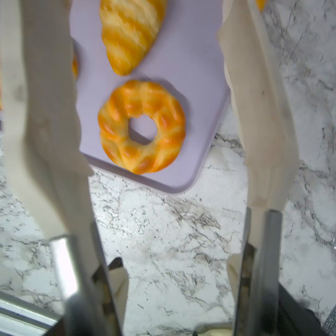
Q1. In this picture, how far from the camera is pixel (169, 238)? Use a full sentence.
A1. From where the picture was taken, pixel (169, 238) is about 28.1 cm away.

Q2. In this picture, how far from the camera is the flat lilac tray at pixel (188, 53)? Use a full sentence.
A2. From where the picture was taken, the flat lilac tray at pixel (188, 53) is about 23.8 cm away.

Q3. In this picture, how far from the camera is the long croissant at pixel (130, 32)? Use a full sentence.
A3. From where the picture was taken, the long croissant at pixel (130, 32) is about 19.9 cm away.

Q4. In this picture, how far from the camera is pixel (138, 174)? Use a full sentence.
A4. From where the picture was taken, pixel (138, 174) is about 25.9 cm away.

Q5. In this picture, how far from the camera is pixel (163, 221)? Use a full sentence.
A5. From where the picture was taken, pixel (163, 221) is about 27.6 cm away.

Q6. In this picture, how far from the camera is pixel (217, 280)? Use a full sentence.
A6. From where the picture was taken, pixel (217, 280) is about 30.1 cm away.

